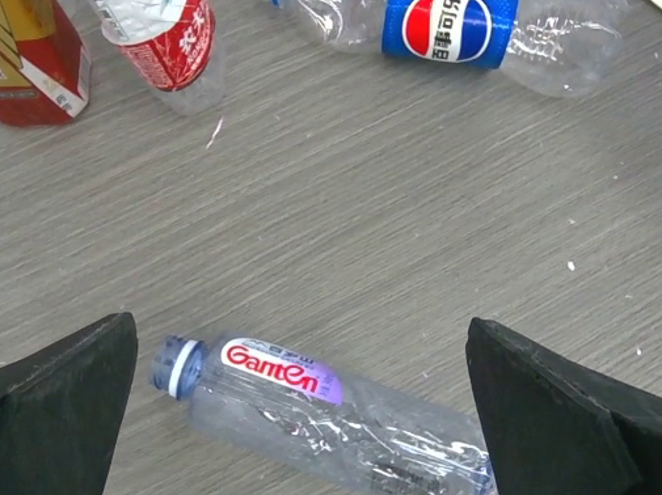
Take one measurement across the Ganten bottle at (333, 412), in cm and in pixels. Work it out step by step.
Physical size ≈ 5.1 cm
Edges: (311, 472), (348, 372)
Size in pixels = √((348 − 311)² + (472 − 372)²) = 107 px
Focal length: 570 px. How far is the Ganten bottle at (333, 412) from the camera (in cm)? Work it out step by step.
Depth = focal length × physical size / size in pixels = 570 × 5.1 / 107 = 27.2 cm
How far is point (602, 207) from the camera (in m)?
0.36
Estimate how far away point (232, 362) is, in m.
0.28
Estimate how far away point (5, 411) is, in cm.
8.6
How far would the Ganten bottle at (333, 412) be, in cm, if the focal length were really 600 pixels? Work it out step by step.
Depth = focal length × physical size / size in pixels = 600 × 5.1 / 107 = 28.6 cm
